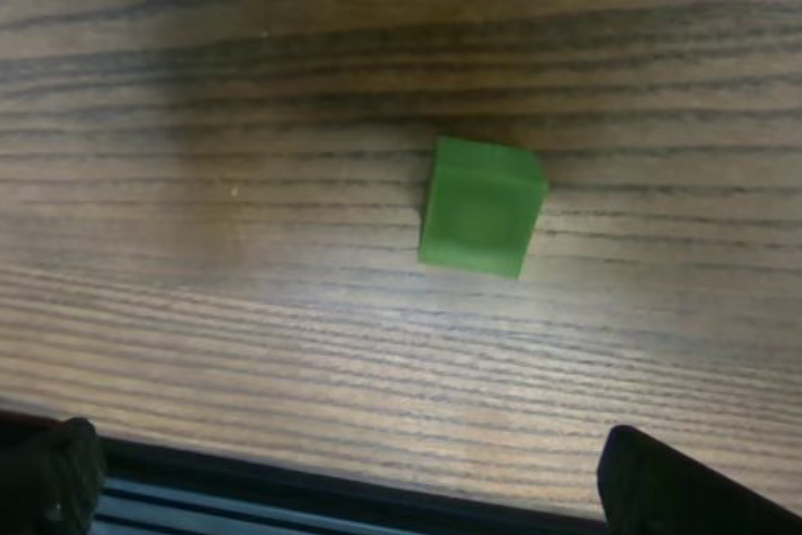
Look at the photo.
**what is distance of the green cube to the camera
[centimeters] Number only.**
12.0

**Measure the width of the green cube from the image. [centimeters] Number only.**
2.6

